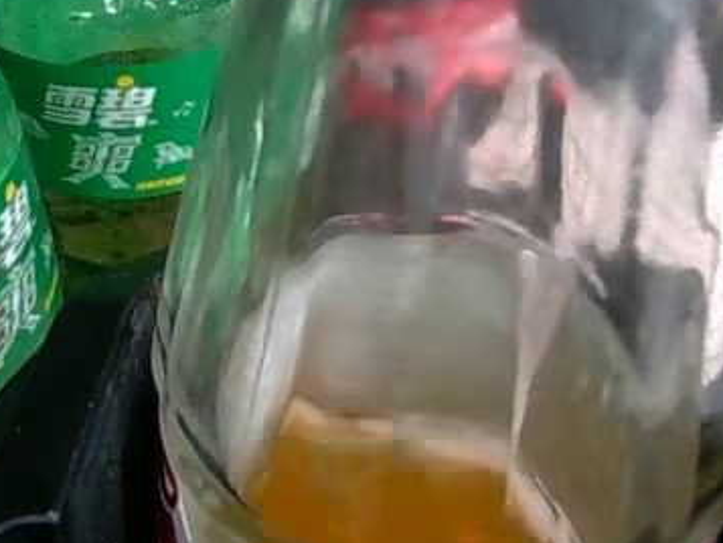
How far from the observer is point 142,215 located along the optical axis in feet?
0.566

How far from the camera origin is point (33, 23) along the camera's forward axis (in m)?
0.154

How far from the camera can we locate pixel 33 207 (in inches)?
5.37

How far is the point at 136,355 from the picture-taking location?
0.070 meters

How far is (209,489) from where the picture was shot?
64mm

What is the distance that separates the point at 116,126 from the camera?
0.526 ft

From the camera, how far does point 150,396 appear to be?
7.2 cm

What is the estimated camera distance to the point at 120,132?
0.161 metres
